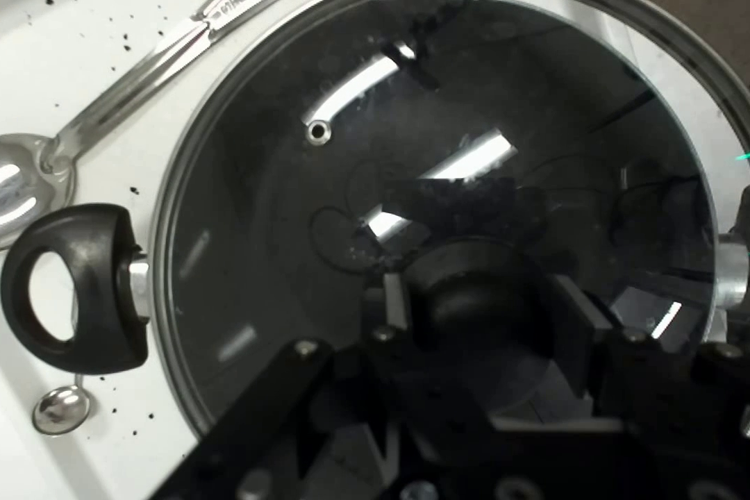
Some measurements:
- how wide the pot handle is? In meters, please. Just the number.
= 0.059
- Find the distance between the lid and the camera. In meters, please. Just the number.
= 0.223
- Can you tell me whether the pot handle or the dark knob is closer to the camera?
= dark knob
